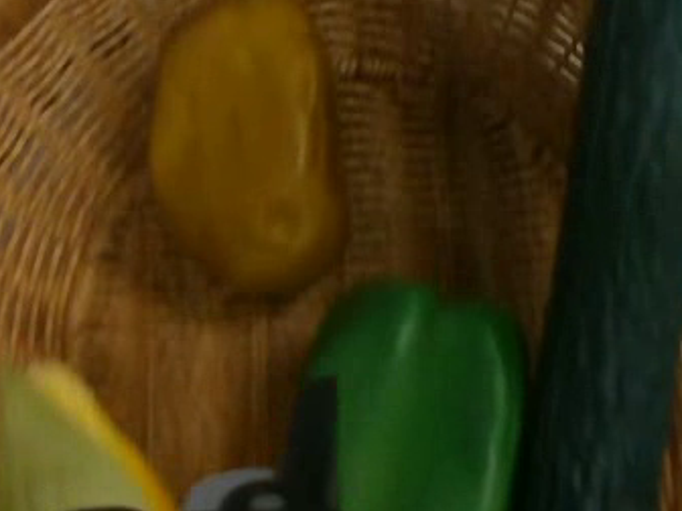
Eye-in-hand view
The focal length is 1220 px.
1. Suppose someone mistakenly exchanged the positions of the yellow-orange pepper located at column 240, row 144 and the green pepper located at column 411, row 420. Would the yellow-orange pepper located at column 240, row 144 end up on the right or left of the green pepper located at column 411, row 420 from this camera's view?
right
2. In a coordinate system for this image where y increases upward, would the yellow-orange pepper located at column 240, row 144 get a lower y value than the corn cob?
no
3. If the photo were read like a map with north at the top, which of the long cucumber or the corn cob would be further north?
the long cucumber
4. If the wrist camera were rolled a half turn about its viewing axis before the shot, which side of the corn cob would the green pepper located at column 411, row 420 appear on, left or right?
left
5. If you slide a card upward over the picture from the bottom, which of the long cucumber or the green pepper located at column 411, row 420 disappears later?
the long cucumber
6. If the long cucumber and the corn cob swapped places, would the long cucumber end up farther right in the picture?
no
